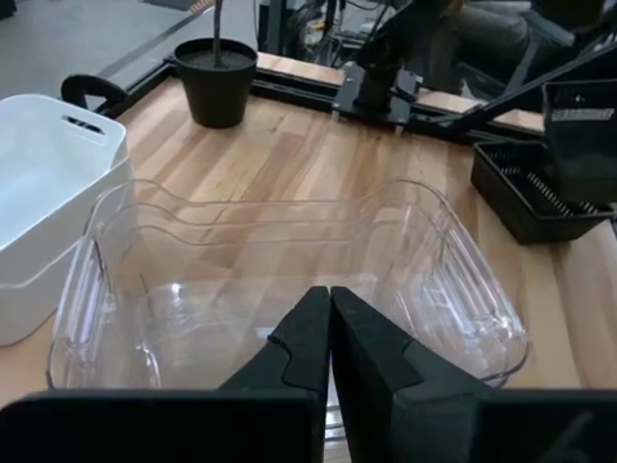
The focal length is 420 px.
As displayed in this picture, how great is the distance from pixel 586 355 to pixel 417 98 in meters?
0.453

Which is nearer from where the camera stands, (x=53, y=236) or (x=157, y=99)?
(x=53, y=236)

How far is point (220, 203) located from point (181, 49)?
0.279 m

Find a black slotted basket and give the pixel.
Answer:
(597, 134)

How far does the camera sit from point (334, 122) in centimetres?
70.2

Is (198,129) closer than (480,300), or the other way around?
(480,300)

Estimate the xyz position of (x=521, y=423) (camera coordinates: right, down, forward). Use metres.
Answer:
(0.018, 0.016, 0.035)

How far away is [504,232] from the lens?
0.547 meters

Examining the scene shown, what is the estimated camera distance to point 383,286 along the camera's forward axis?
456mm

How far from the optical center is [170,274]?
43.2 centimetres

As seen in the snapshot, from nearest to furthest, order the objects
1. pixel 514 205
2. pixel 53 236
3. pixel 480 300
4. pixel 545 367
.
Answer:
pixel 480 300
pixel 53 236
pixel 545 367
pixel 514 205

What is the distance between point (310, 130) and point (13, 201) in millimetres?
420

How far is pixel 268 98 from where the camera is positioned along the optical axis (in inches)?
29.02

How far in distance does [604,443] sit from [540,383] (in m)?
0.424

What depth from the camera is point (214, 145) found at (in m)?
0.612

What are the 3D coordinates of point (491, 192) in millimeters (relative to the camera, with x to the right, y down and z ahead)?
(250, -54, 575)

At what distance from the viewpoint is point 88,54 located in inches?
104.84

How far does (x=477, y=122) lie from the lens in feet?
2.226
